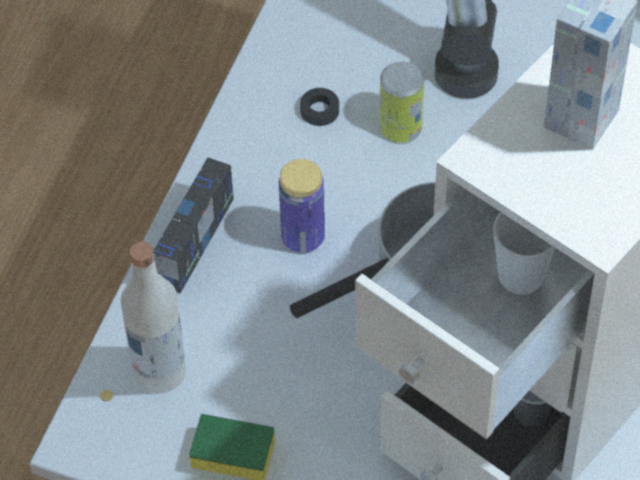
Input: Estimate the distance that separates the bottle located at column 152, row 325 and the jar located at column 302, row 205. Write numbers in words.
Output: One foot
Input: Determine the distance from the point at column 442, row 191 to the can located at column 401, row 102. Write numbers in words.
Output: Two feet
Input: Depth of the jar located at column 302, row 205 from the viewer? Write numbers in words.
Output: Ten feet
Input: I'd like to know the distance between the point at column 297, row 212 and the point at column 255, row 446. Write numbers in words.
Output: One foot
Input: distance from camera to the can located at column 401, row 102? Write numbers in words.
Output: Ten feet
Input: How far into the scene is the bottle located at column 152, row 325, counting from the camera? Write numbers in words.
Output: Nine feet
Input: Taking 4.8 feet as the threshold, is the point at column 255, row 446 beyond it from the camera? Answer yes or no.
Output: Yes
